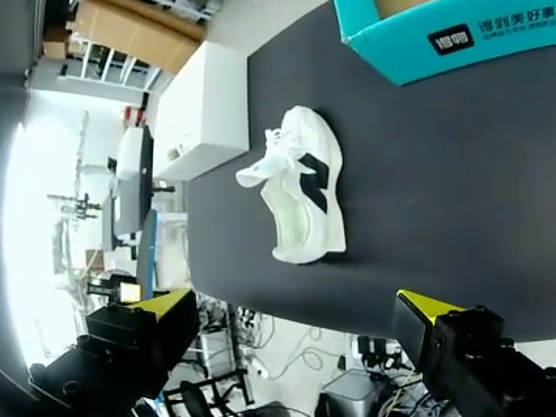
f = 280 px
At what distance from the camera does the shoe at 302,196 appear? Report lengths in cm. No need to be exact. Write numbers in words.
Forty-three centimetres.
Which one is farther, camera-wise: the spot at 259,175 or the spot at 309,412?
The spot at 309,412.
Depth reading at the spot at 450,120? Report lengths in cm. No need to be exact. Write numbers in words.
Thirty-three centimetres.
